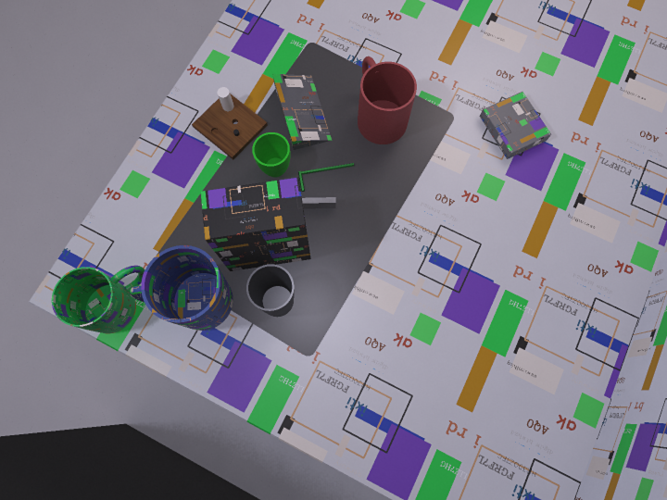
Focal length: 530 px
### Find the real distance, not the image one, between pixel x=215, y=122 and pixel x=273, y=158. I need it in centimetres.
11

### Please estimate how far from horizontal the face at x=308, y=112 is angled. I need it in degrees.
26

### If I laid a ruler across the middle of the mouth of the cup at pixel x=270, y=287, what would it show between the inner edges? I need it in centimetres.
5

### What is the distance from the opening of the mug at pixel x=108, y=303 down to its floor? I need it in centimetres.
9

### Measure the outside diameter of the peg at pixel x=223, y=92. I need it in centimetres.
2

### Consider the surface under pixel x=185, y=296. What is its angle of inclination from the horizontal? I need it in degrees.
0

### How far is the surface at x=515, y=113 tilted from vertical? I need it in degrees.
90

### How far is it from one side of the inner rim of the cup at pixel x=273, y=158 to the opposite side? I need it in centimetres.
5

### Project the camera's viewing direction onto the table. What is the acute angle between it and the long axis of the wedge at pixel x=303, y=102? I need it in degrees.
16

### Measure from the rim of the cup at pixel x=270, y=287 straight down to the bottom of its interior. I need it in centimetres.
9

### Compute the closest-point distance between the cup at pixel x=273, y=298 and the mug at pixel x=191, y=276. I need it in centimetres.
3

